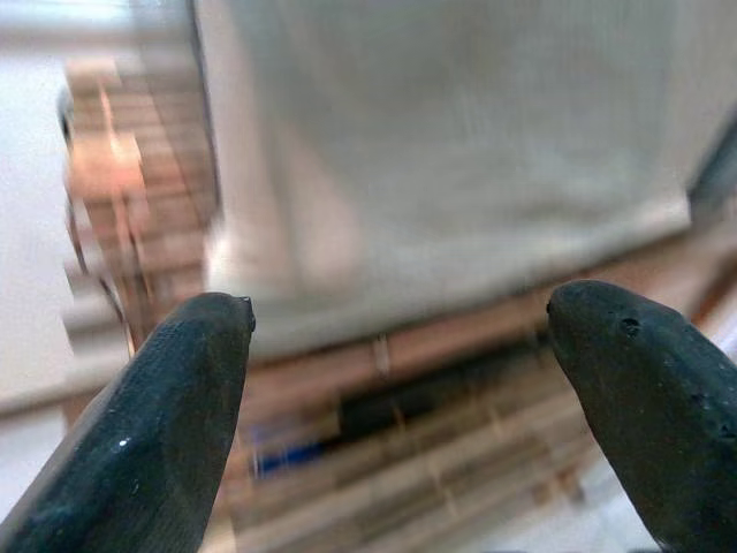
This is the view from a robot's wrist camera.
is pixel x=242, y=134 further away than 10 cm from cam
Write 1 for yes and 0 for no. 1
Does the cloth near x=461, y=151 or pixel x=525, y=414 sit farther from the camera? pixel x=525, y=414
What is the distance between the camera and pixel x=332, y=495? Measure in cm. 37.2
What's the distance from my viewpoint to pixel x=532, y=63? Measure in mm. 187
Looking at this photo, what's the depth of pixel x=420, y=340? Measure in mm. 263
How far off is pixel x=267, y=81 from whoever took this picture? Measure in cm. 15.4
